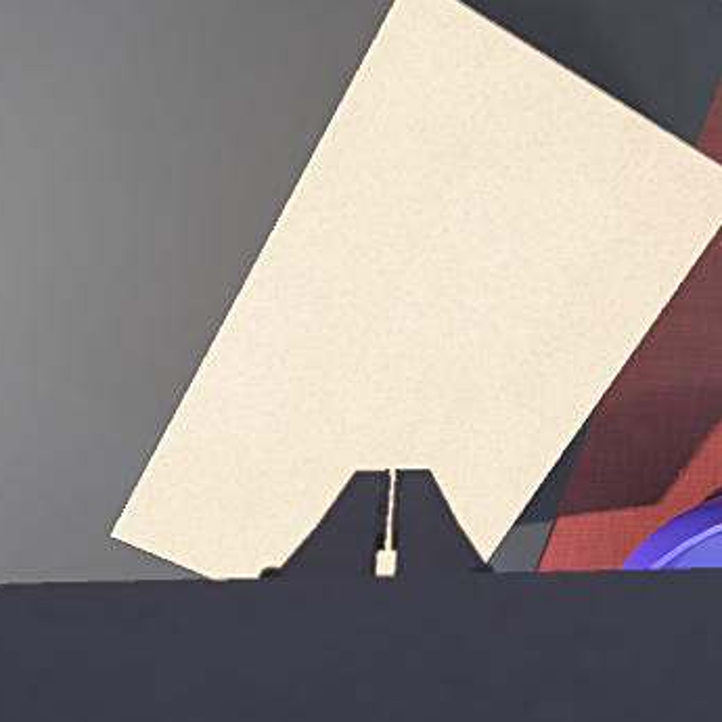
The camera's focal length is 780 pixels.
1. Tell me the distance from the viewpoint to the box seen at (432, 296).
25.2 cm
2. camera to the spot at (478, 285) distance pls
25.0 cm
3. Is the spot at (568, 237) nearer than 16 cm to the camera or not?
no
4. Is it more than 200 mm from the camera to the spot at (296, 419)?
yes
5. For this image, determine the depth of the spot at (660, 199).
23.6 cm
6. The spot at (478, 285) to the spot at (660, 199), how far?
6.4 cm
